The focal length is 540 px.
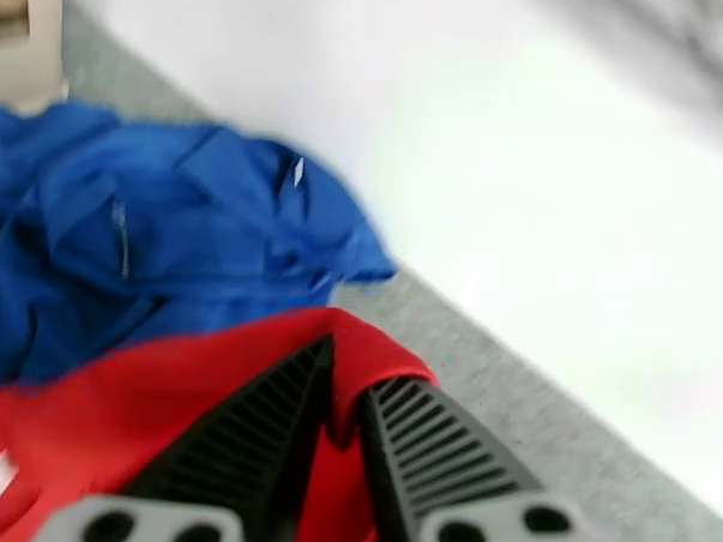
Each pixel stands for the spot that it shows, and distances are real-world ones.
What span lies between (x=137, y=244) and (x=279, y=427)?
0.238m

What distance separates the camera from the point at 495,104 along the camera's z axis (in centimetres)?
30.9

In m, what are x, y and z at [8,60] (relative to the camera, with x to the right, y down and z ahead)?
(-0.203, -0.121, 0.312)

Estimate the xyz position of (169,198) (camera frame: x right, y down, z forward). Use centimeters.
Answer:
(-11.6, -4.4, 33.0)

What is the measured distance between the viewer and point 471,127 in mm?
323

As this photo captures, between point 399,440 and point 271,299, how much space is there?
0.789 feet

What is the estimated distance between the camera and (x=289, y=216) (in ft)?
1.153

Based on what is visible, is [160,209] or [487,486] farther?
[160,209]

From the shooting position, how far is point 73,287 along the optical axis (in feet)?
0.918

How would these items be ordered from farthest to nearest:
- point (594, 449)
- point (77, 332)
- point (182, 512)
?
1. point (594, 449)
2. point (77, 332)
3. point (182, 512)

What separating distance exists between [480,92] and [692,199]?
12.4 centimetres

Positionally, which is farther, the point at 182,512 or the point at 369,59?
the point at 369,59

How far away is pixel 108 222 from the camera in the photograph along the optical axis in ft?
0.989

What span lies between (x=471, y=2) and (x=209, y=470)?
11.44 inches

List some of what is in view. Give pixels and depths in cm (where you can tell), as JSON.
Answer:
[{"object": "red shirt", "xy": [162, 392]}, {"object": "blue shirt", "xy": [138, 248], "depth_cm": 30.4}]

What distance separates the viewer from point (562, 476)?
35.6 cm

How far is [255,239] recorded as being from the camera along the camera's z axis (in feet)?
1.111

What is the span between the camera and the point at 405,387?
10.9cm
